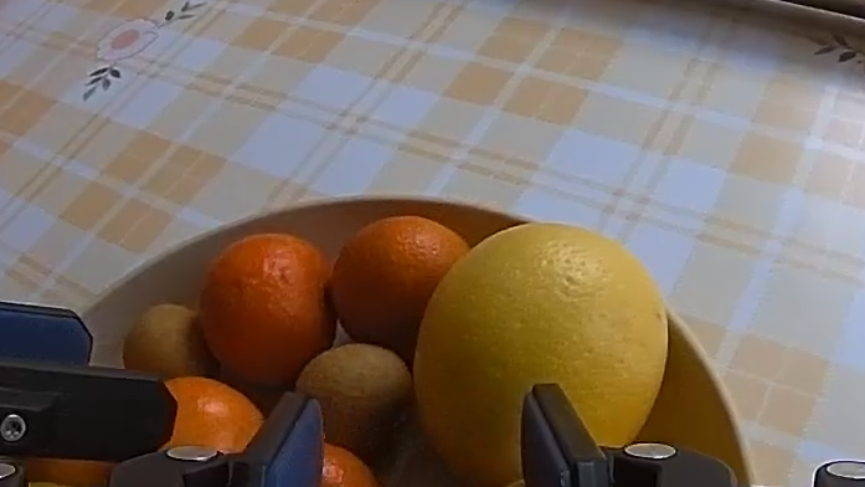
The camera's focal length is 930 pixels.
If a cover slid in from the right edge of the image, would the brown fruit seen at (164, 343) be hidden after or before the kiwi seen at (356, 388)?
after
If the brown fruit seen at (164, 343) should be pushed toward the kiwi, do the fingers go on its left or right side in the camera image?
left
Sorting by position in the frame with the lowest in the image listed first, which of the kiwi or the small orange seen at (267, 314) comes first?
the kiwi
If objects in the photo were listed from top to bottom, which of the small orange seen at (267, 314) or the kiwi would come later?
the kiwi
